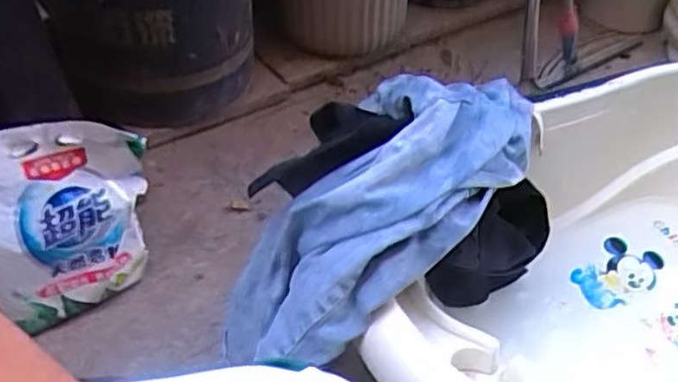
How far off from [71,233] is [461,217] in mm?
509

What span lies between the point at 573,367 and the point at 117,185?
65.9 centimetres

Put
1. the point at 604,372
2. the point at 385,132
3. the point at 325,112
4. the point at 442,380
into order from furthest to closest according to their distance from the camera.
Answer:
the point at 604,372 → the point at 325,112 → the point at 385,132 → the point at 442,380

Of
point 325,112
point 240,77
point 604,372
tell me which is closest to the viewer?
point 325,112

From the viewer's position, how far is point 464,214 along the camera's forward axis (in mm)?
676

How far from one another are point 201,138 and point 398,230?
2.328 ft

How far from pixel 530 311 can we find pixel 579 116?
284mm

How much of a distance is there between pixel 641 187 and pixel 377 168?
2.059 ft

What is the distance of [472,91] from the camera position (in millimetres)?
755

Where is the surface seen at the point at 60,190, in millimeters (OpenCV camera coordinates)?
(-341, 2, 892)

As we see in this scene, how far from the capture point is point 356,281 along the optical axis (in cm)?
64.7

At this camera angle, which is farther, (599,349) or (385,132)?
(599,349)

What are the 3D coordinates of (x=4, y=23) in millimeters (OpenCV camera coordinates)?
(-390, -195, 876)

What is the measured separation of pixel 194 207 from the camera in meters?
1.12

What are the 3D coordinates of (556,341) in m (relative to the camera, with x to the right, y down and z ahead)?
(0.302, 0.209, 0.913)

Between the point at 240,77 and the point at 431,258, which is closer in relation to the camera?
the point at 431,258

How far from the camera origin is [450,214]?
66.8 centimetres

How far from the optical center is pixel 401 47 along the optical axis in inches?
54.91

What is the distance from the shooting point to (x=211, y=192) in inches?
45.35

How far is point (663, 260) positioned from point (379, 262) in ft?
1.92

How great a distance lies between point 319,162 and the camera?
2.294ft

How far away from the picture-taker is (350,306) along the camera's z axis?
25.46 inches

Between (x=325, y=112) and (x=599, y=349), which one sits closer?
(x=325, y=112)
